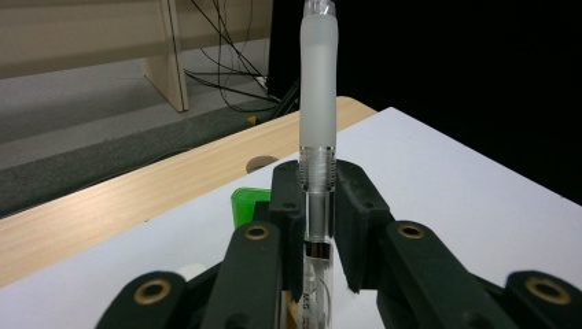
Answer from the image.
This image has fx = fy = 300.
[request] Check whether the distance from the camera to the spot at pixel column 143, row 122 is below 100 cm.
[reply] No
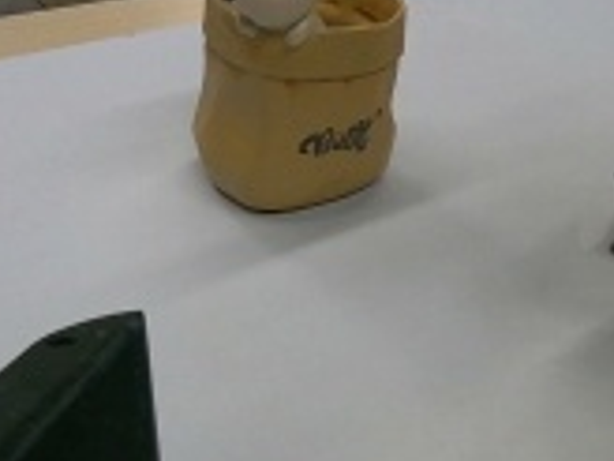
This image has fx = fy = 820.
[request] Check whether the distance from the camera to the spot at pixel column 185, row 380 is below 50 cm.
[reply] Yes
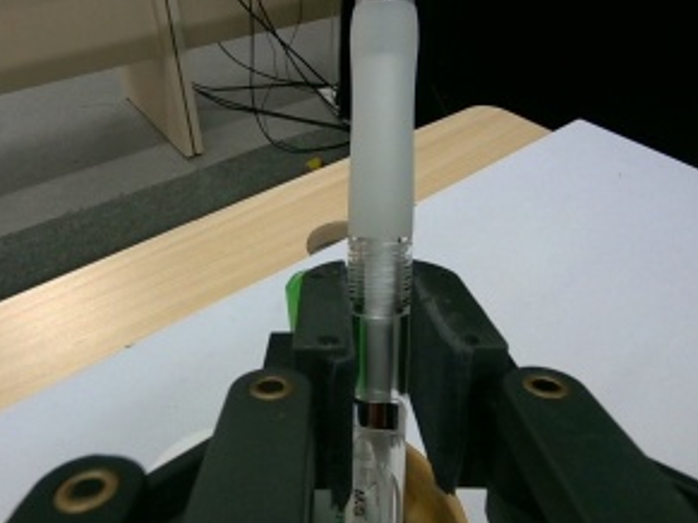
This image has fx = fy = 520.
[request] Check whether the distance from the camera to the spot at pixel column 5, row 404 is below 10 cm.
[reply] No
